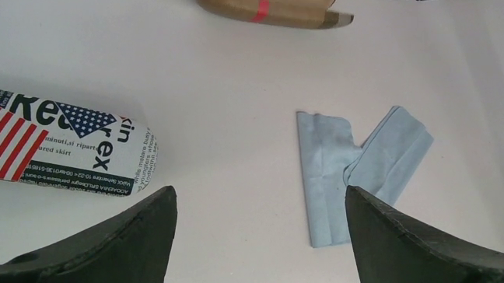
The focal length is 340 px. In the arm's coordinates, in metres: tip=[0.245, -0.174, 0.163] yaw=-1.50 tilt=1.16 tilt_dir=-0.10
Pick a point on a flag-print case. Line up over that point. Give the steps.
Flag-print case: pixel (34, 148)
Where the gripper would land: (197, 216)
Offset right in the image: about -0.119 m
Offset up in the image: about 0.039 m
Image right, in the arm's axes = (cos(yaw), sin(yaw)) = (cos(-1.50), sin(-1.50)) = (0.071, -0.997)
Image up, in the arm's axes = (-sin(yaw), cos(yaw)) = (0.997, 0.071)
Move = offset right * image right + offset up * image up = -0.119 * (0.071, -0.997) + 0.039 * (0.997, 0.071) = (0.030, 0.121) m
Target = tip + move = (0.245, -0.174) + (0.030, 0.121) = (0.275, -0.053) m
Distance to move = sqrt(0.030^2 + 0.121^2) = 0.125 m
Lined up already (within 0.02 m)? 0.125 >= 0.02, so no
